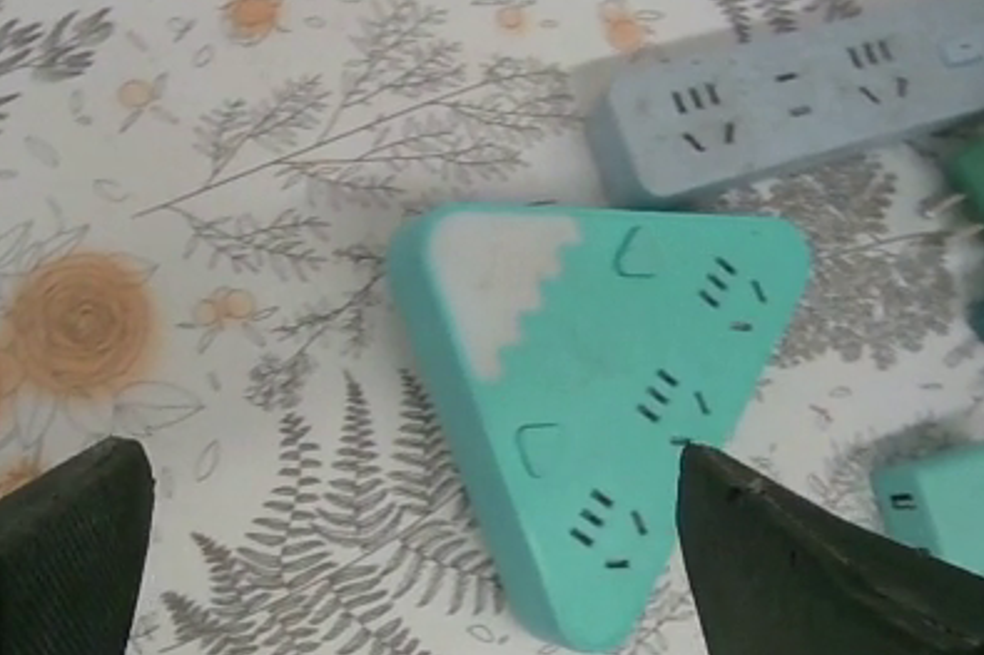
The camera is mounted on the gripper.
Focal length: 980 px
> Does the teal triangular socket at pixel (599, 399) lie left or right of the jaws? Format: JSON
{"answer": "right"}
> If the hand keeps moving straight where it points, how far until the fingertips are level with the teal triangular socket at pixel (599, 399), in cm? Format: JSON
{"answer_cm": 8.8}
